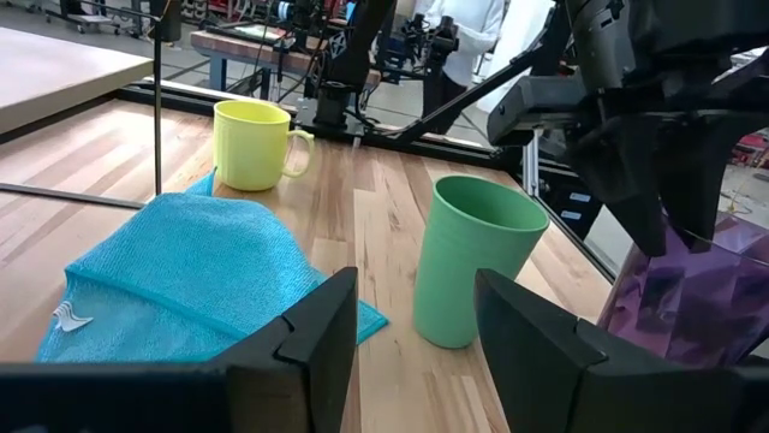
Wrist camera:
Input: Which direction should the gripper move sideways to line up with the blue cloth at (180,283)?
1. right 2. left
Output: 2. left
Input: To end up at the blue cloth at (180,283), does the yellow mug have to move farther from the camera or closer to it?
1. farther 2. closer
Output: 2. closer
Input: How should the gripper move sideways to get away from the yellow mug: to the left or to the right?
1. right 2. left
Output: 1. right
